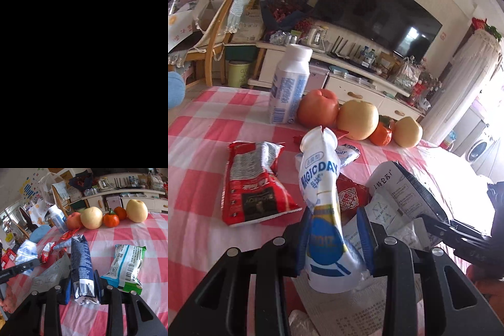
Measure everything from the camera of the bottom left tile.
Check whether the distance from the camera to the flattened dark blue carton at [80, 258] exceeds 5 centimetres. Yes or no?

Yes

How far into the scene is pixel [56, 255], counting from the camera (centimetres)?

25.7

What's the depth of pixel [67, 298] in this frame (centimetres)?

6.8

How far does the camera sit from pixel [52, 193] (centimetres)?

112.4

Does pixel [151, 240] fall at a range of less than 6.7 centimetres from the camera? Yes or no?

No

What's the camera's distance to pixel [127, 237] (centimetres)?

18.8

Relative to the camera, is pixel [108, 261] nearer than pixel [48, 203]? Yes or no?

Yes

